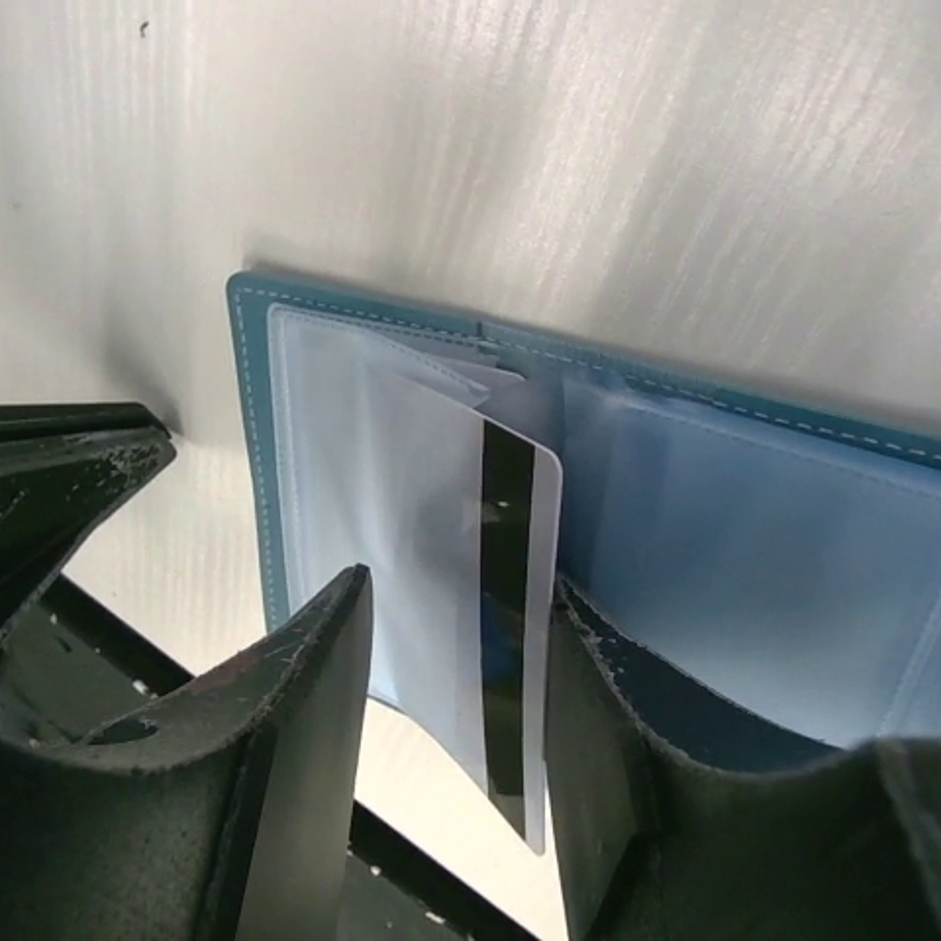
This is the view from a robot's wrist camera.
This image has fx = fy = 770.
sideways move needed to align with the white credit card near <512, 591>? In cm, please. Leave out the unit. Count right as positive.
+1.1
